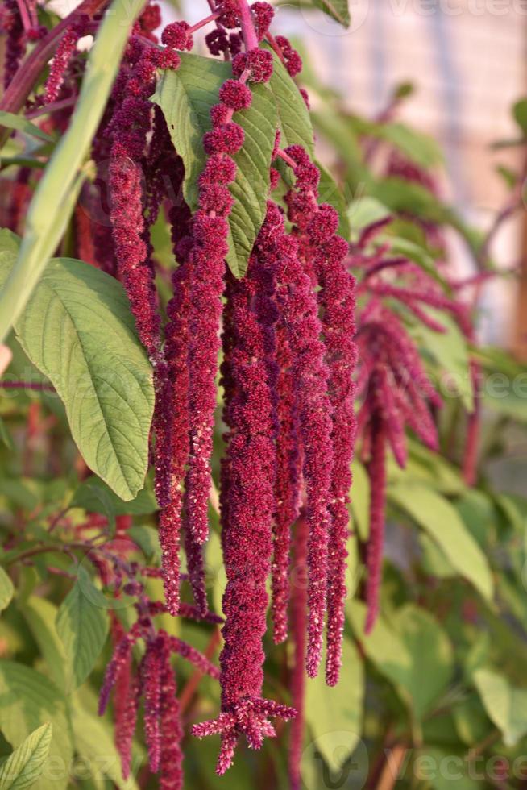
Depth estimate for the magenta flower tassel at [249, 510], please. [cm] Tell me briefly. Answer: Maybe 72.7 centimeters.
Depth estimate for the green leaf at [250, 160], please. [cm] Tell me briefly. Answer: Maybe 75.7 centimeters.
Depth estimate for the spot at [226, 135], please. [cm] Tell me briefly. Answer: Maybe 73.5 centimeters.
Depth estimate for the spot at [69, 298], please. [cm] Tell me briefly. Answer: Maybe 78.3 centimeters.
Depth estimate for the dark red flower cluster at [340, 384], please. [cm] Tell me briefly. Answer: Maybe 74.5 centimeters.
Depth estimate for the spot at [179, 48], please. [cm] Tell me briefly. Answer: Maybe 78.5 centimeters.
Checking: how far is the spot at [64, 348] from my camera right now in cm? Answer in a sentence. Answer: The camera is 76.5 centimeters from the spot at [64, 348].
